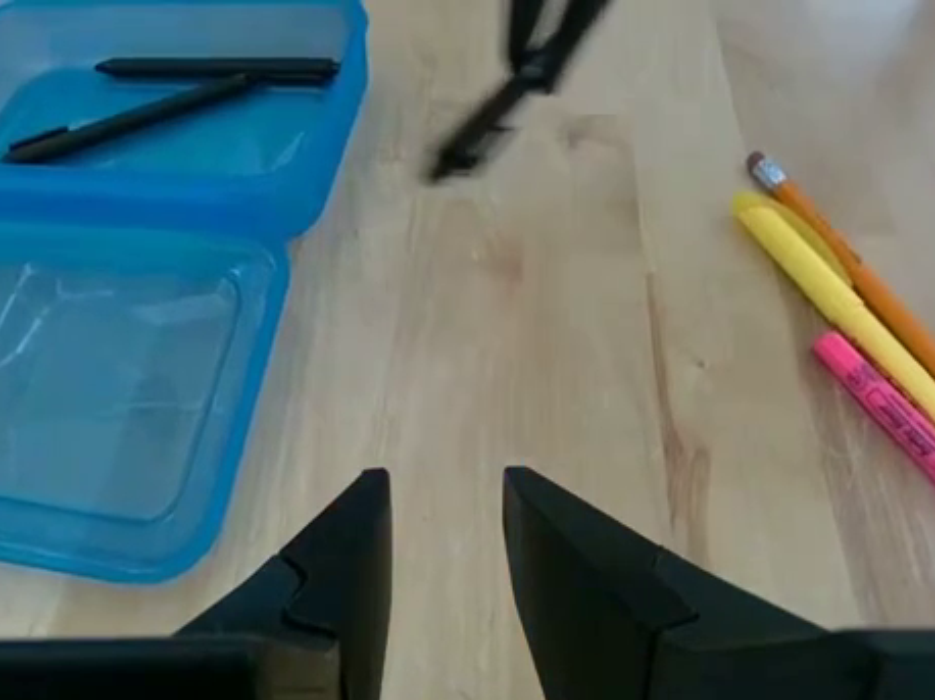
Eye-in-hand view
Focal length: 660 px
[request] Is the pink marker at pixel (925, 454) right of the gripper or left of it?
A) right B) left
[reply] A
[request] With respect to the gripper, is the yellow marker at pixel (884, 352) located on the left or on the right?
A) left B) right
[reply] B
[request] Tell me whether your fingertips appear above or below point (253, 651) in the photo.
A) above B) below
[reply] A
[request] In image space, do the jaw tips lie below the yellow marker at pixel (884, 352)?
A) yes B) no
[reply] A
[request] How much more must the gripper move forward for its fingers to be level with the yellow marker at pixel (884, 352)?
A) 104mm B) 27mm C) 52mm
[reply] A
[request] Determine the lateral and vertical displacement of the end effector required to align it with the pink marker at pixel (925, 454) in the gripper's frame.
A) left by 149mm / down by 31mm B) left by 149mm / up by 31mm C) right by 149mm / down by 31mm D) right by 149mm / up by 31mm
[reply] C
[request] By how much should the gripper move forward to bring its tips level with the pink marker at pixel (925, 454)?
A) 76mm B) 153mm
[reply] A
